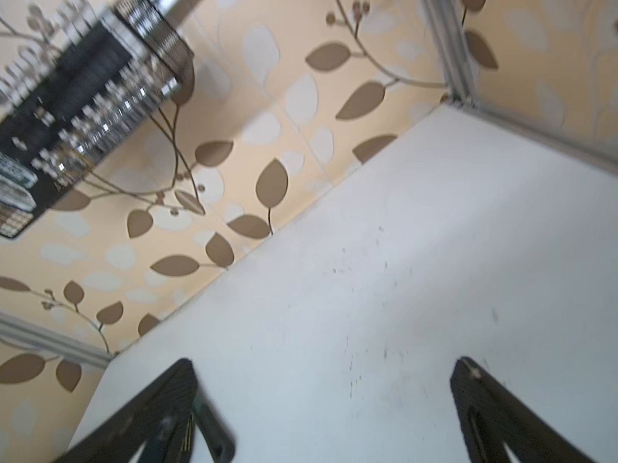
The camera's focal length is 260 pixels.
Please tell me the depth of the spot at pixel (121, 191) as seen from the camera.
a) 104.4cm
b) 191.6cm
c) 56.9cm
d) 31.0cm
c)
How far away from the viewer does the spot at pixel (232, 115) sit?
a) 24.0cm
b) 50.7cm
c) 34.9cm
b)
For this photo, is the spot at pixel (382, 59) or the spot at pixel (197, 276) closer to the camera?
a) the spot at pixel (382, 59)
b) the spot at pixel (197, 276)
a)
Is the spot at pixel (334, 418) at less than 70cm from the camera?
a) Yes
b) No
a)
